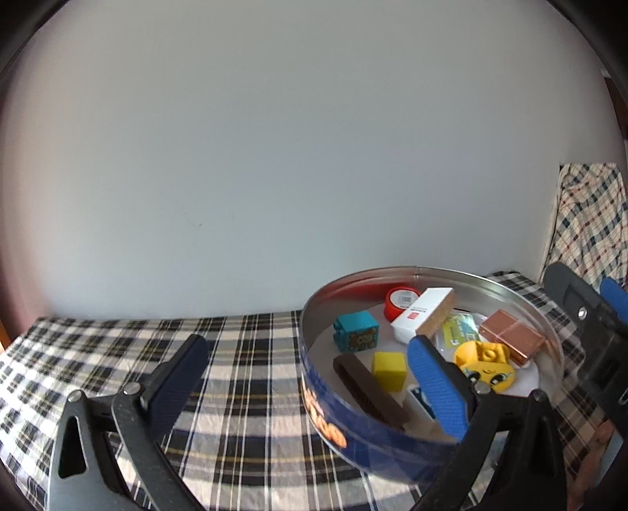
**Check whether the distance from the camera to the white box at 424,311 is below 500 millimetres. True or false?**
True.

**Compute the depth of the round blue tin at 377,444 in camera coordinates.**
100 millimetres.

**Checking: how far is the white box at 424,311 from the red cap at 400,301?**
52 millimetres.

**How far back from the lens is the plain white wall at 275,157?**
293 millimetres.

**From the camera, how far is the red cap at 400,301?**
288 millimetres.

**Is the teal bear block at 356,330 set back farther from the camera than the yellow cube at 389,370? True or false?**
True.

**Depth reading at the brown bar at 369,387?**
169 millimetres.

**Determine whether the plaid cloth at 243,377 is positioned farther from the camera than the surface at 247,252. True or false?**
False.

